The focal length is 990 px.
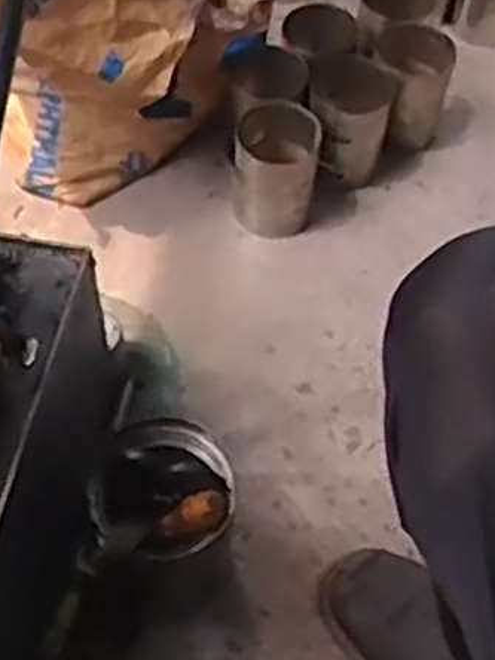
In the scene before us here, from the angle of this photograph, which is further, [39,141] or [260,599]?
[39,141]

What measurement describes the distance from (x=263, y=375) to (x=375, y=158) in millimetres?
277

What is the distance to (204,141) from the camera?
1.170 meters

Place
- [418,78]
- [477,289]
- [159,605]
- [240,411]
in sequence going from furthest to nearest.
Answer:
[418,78]
[240,411]
[159,605]
[477,289]

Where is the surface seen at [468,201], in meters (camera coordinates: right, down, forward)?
(0.261, -0.153, 1.178)

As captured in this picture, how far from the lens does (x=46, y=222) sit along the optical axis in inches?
44.88

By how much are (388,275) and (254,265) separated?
0.147 meters

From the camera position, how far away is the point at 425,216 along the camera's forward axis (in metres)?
1.159

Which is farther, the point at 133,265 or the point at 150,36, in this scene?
the point at 133,265

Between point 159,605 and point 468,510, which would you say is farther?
point 159,605

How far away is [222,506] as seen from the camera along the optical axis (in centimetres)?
78.1

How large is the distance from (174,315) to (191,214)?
0.478 ft

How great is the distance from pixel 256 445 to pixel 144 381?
135mm

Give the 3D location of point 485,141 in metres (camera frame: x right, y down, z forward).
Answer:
(0.290, -0.231, 1.213)

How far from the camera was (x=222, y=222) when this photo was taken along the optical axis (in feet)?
3.722

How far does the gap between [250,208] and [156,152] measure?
14.3 cm

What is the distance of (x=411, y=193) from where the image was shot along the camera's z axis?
3.811 ft

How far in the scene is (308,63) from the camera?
1132 mm

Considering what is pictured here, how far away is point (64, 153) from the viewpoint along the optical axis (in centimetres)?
110.5

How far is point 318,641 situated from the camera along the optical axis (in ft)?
2.952

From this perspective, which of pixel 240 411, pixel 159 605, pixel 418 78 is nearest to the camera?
pixel 159 605

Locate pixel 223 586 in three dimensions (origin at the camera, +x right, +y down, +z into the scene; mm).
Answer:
(-22, 230, 918)

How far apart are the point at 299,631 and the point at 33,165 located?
1.919ft
